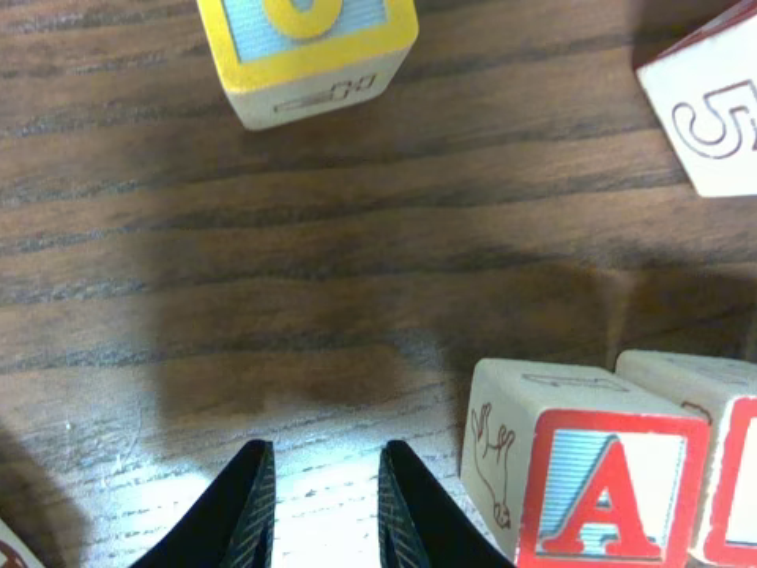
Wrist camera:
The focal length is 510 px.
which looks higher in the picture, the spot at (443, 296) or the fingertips the spot at (443, 296)
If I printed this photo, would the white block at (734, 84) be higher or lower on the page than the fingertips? higher
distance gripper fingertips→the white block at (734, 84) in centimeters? 9.8
